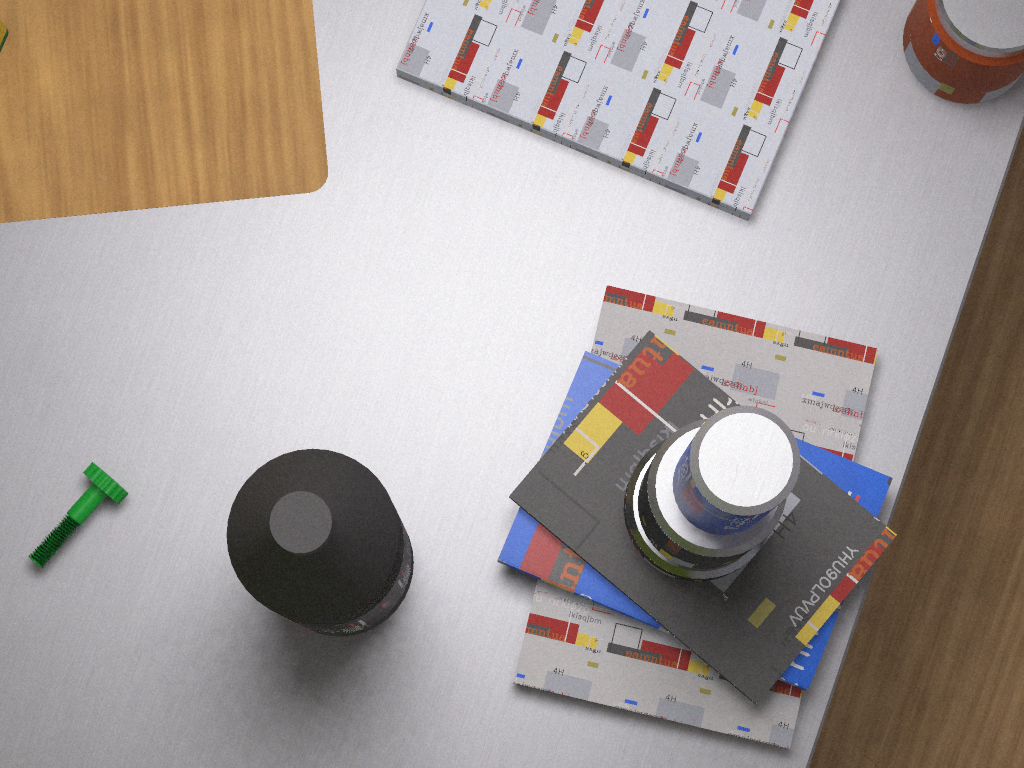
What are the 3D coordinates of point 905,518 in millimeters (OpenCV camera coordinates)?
(332, 114, 2199)

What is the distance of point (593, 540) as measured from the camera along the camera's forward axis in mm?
1516

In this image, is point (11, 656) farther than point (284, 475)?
Yes

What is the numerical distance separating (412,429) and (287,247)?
0.445 feet

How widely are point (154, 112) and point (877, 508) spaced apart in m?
0.50

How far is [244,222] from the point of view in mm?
1590

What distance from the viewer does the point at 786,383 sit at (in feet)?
5.11

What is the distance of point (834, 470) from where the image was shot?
5.025 ft

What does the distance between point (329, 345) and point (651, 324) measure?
196 mm

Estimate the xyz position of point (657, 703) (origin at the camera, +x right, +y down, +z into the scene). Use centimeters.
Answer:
(8.6, 18.8, 153.3)

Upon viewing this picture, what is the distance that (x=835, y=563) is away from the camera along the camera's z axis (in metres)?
1.51

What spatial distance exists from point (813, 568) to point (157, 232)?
446 mm

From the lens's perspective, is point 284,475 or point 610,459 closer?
point 284,475

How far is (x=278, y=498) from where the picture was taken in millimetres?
1289

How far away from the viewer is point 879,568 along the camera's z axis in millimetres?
2194

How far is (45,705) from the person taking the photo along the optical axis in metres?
1.55

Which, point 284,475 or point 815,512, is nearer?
point 284,475

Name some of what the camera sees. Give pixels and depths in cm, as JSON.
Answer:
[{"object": "bolt", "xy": [79, 512], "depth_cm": 154.6}, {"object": "bottle", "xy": [320, 542], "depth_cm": 125.3}]
